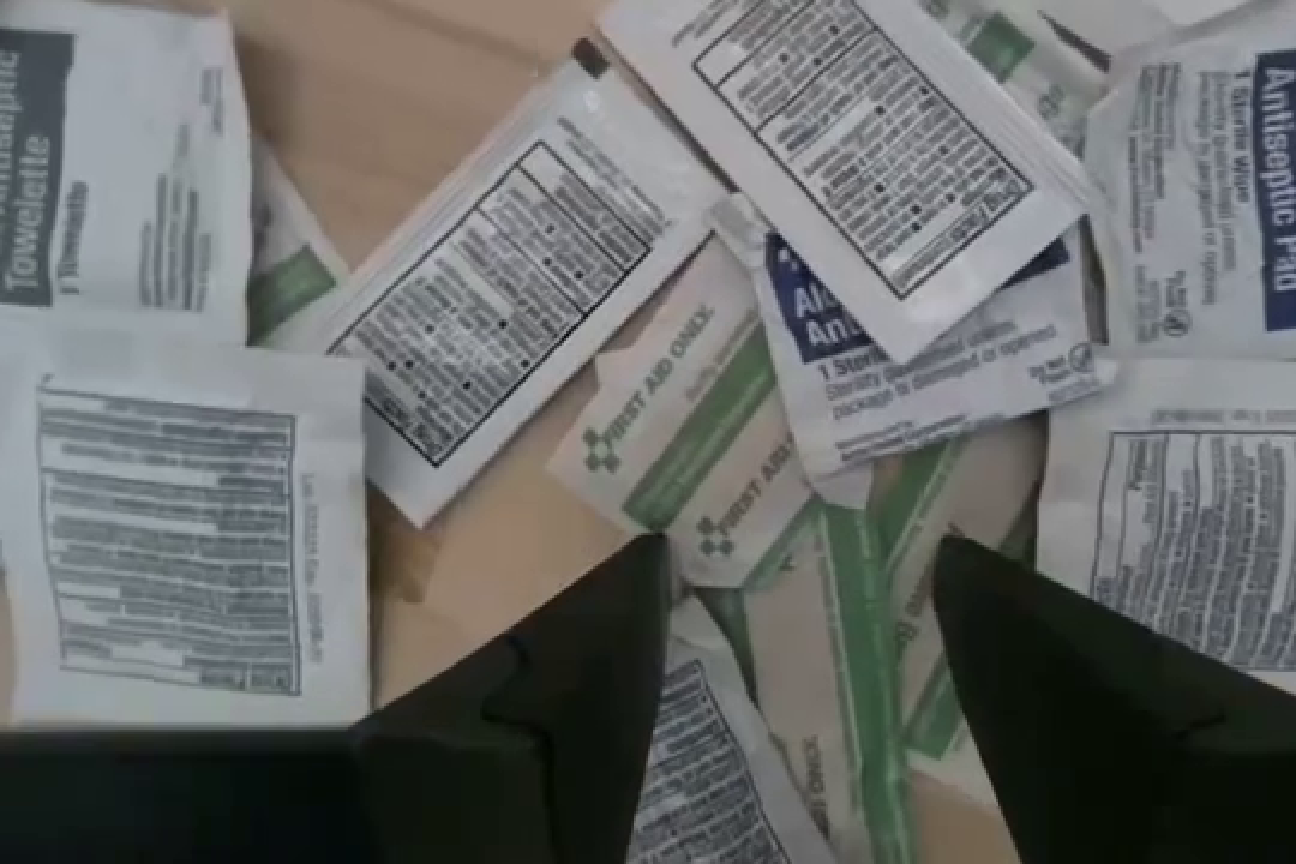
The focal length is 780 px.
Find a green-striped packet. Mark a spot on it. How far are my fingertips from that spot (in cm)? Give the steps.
Where the fingertips would meet: pixel (806, 566), depth ~ 10.9 cm
Green-striped packet: pixel (817, 591), depth ~ 9.0 cm
Forward = object depth - fingertip depth = 9.0 - 10.9 = -1.9 cm
Right of the fingertips ~ -0.1 cm
Down from the fingertips ~ 0.0 cm
Total distance = sqrt(forward**2 + right**2 + down**2) = sqrt((-1.9)**2 + (-0.1)**2 + 0.0**2) = 1.9 cm
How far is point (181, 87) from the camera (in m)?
0.08
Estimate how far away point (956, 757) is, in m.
0.09
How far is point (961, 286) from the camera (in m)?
0.09
